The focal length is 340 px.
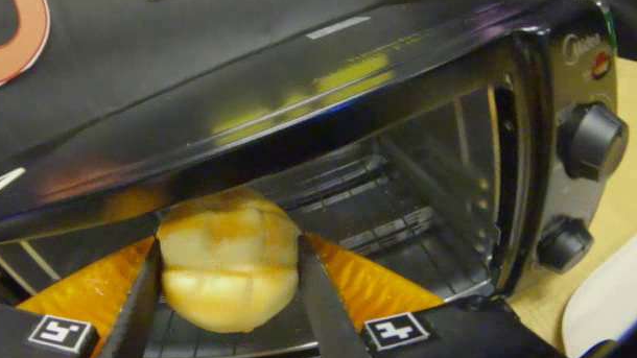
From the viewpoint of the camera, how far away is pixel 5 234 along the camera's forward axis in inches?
3.85

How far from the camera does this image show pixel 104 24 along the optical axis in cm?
39.3

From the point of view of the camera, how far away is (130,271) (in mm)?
110

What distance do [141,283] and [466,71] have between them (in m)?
0.133

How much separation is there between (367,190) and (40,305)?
0.294 meters

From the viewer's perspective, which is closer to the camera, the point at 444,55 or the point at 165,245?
the point at 444,55

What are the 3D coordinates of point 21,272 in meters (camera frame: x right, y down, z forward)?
(-0.151, 0.073, 0.124)

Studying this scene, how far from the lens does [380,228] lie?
0.929ft

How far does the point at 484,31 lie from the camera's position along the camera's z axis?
3.91 inches

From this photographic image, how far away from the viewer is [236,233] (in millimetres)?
131

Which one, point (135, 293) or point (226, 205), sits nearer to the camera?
point (135, 293)

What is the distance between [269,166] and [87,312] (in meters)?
0.078

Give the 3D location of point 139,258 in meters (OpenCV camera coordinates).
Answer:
(-0.070, 0.041, 0.121)

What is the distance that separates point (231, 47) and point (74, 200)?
1.438 ft

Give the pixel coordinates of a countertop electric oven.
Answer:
[387, 146]

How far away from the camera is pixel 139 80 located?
0.441 m

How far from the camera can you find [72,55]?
0.401 metres

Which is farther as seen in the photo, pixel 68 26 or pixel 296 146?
pixel 68 26
